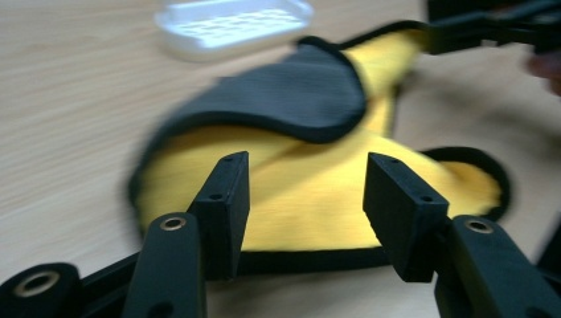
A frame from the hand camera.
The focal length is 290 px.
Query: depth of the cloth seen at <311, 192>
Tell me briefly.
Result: Its depth is about 167 millimeters.
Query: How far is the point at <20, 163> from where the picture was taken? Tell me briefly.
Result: The point at <20, 163> sits about 169 millimeters away.
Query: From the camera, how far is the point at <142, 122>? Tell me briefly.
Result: About 206 millimeters from the camera.
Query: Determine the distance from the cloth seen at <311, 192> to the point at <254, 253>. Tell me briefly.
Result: My estimate is 50 millimeters.
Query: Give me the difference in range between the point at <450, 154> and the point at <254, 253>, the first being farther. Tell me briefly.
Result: 77 millimeters behind.
